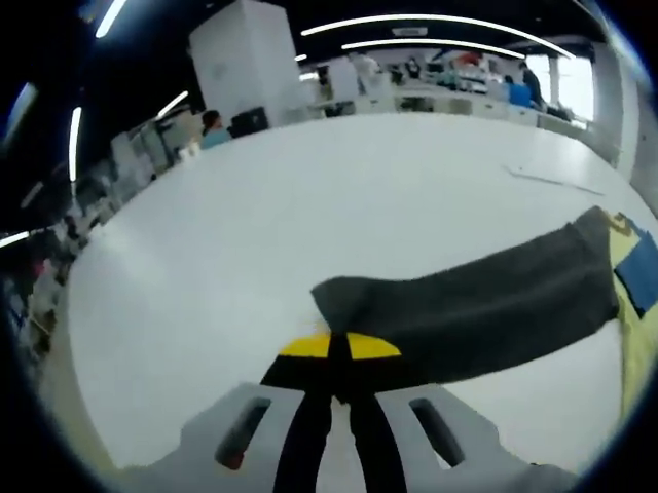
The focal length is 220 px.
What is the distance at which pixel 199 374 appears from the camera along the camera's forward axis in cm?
12.9

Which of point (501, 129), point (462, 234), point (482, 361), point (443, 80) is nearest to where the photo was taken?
point (482, 361)

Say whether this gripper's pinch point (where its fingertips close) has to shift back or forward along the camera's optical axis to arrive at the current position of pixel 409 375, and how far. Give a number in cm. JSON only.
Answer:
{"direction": "back", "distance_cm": 5.7}

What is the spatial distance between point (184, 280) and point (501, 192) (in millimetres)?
436

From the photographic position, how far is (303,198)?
0.31 m

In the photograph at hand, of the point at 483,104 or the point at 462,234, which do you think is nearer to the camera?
the point at 462,234

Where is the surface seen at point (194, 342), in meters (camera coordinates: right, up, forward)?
(-0.131, -0.092, 0.154)

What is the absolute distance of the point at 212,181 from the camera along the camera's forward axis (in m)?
0.52

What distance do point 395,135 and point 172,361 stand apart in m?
0.61

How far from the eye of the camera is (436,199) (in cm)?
24.9

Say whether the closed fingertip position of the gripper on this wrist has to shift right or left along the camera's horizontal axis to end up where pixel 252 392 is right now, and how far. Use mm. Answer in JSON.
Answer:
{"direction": "left", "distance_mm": 27}

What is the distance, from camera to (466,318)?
0.12 m

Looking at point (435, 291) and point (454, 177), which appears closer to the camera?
point (435, 291)

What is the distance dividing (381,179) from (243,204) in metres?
0.23

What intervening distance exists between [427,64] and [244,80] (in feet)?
16.45

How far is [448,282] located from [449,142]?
40.5 centimetres

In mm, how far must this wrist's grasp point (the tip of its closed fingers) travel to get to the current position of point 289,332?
49

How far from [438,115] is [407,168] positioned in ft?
1.86

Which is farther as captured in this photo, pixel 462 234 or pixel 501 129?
pixel 501 129

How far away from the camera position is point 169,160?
4323mm

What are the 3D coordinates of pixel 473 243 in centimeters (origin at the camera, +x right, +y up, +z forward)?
(13.1, -0.2, 18.3)

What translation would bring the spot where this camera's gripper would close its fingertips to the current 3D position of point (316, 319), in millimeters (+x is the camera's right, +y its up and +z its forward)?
(-14, -9, 35)

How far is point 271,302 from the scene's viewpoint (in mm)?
179

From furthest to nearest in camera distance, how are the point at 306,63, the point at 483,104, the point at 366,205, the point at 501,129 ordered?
the point at 306,63 → the point at 483,104 → the point at 501,129 → the point at 366,205

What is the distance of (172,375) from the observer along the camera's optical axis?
0.413ft

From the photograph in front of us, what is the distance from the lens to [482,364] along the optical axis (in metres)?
0.10

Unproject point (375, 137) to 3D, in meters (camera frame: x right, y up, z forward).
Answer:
(0.097, 0.268, 0.506)
